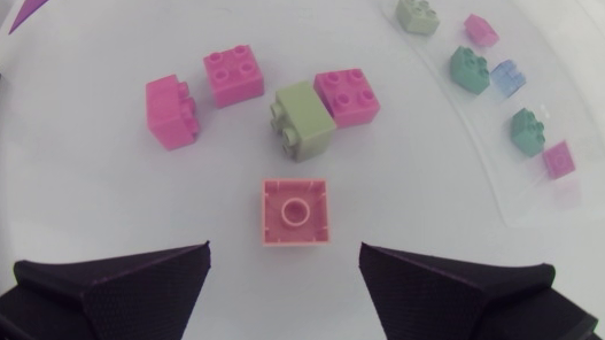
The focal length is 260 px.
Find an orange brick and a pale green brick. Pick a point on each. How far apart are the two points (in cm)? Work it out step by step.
Orange brick: pixel (296, 213), depth ~ 12.4 cm
Pale green brick: pixel (304, 122), depth ~ 12.4 cm
Offset across the image ~ 4.4 cm
Depth offset = 12.4 - 12.4 = 0.0 cm
Total distance = sqrt(offset across the image**2 + depth offset**2) = sqrt(4.4**2 + 0.0**2) = 4.4 cm
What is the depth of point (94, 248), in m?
0.128
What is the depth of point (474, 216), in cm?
14.7
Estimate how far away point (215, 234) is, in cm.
13.6
